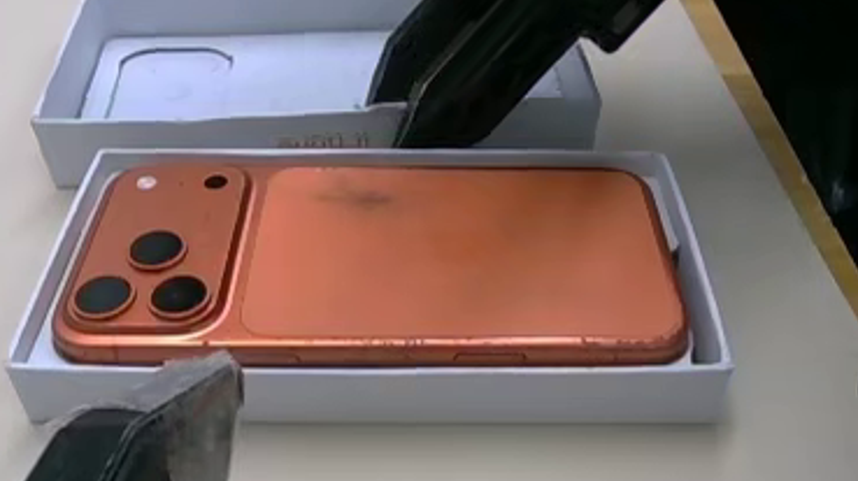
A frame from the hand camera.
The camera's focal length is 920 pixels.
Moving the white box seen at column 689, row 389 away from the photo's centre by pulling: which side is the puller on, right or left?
Right.
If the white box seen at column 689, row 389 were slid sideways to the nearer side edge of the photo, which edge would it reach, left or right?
Right.
